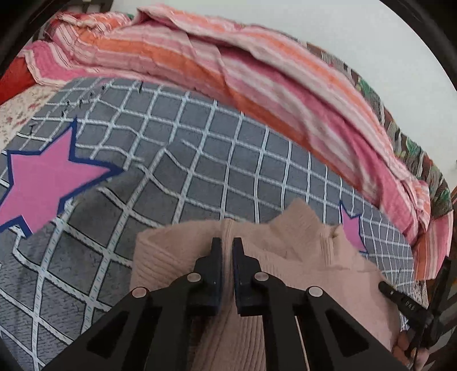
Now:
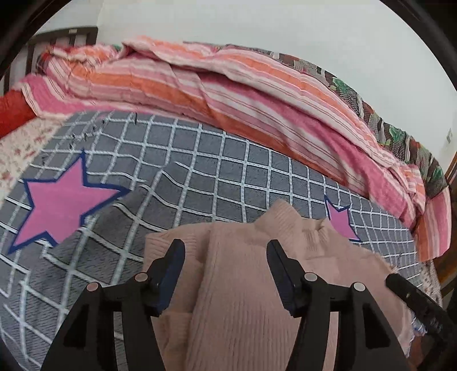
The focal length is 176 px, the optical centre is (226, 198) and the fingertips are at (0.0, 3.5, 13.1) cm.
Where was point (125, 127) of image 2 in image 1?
[128, 95]
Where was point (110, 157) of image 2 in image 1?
[105, 128]
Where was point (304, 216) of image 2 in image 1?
[320, 221]
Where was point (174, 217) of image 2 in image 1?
[175, 209]
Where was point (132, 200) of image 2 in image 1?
[124, 183]
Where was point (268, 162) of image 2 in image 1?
[287, 154]
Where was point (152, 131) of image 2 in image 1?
[158, 102]
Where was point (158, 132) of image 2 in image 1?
[165, 104]
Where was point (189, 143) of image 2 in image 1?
[200, 121]
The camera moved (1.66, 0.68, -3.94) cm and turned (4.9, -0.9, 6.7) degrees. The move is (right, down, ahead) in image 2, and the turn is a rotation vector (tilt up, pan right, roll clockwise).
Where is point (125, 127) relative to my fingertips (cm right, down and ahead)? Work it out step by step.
Same point in image 1: (128, 95)
Lens distortion: too large to triangulate
Depth by eye ≈ 24.3 cm
Right of the camera ≈ -16.9 cm
Down from the camera ≈ -12.0 cm
From the fingertips = (right, down, depth) - fingertips = (-16.9, -12.0, 24.3) - (0.0, 3.5, 13.1) = (-16.9, -15.5, 11.2) cm
Between the fingers? no
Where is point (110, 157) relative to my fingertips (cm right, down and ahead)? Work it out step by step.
Same point in image 1: (105, 128)
Lens distortion: too large to triangulate
Depth by eye ≈ 21.3 cm
Right of the camera ≈ -17.0 cm
Down from the camera ≈ -6.1 cm
From the fingertips = (right, down, depth) - fingertips = (-17.0, -6.1, 21.3) - (0.0, 3.5, 13.1) = (-17.0, -9.6, 8.2) cm
Between the fingers? no
